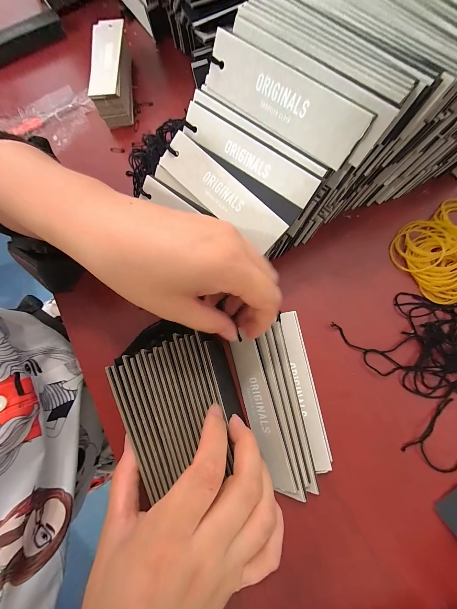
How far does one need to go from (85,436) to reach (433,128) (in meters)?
0.44

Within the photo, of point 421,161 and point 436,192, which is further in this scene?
point 436,192

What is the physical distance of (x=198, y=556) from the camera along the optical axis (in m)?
0.11

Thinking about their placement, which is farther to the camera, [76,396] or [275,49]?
[76,396]

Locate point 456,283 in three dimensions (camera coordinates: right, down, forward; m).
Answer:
(0.208, -0.020, 0.201)

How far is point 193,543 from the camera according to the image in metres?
0.11

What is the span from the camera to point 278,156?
0.16 metres

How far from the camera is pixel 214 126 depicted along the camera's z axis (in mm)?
178

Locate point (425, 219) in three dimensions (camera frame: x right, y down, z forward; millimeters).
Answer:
(205, -89, 229)

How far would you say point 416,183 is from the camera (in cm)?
22.4

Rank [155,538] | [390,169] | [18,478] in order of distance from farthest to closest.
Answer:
[390,169], [18,478], [155,538]

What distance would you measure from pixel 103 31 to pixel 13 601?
1.800 ft

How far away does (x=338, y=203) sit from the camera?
20.6 centimetres

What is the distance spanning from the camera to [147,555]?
10.9 cm

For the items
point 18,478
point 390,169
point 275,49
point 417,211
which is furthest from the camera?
point 417,211

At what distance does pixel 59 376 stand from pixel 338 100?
35.2cm

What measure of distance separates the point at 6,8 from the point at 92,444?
0.75m

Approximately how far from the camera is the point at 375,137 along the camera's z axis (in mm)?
136

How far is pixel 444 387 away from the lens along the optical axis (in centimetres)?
18.9

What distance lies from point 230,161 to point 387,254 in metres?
0.18

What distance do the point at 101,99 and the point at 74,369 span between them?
0.32 meters

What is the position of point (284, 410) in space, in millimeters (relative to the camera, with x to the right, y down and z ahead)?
(46, 87, 181)

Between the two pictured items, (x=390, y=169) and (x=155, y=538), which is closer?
(x=155, y=538)
